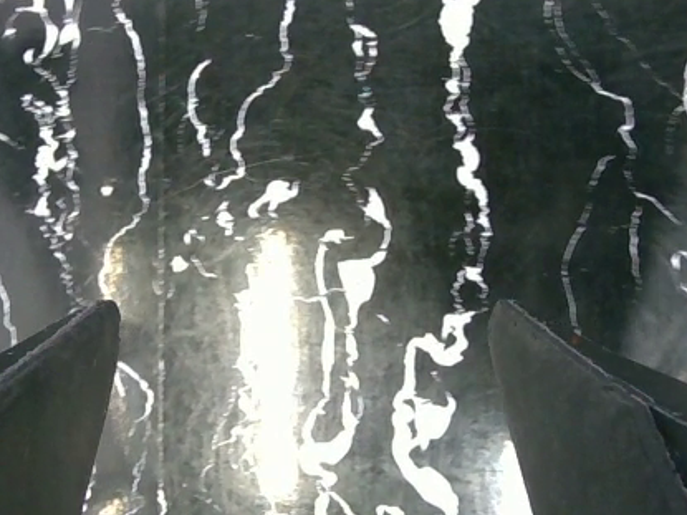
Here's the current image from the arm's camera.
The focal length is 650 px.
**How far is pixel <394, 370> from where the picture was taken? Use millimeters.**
261

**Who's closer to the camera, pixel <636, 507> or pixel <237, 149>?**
pixel <636, 507>

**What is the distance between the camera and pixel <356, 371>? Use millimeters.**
266

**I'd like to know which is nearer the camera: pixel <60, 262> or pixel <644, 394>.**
pixel <644, 394>

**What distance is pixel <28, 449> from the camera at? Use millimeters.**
101

